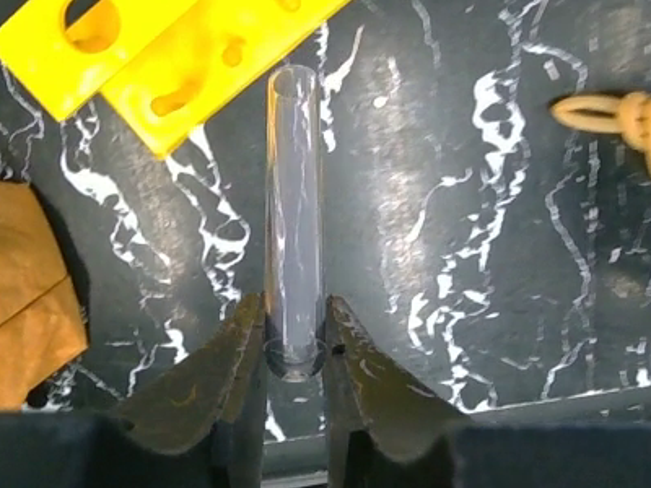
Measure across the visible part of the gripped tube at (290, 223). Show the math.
Actual span ~ 1.2 cm
Edge pixels: (266, 223), (321, 223)
Span in pixels = 321 - 266 = 55 px
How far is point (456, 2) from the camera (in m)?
0.319
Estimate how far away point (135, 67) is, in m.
0.308
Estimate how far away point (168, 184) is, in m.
0.340
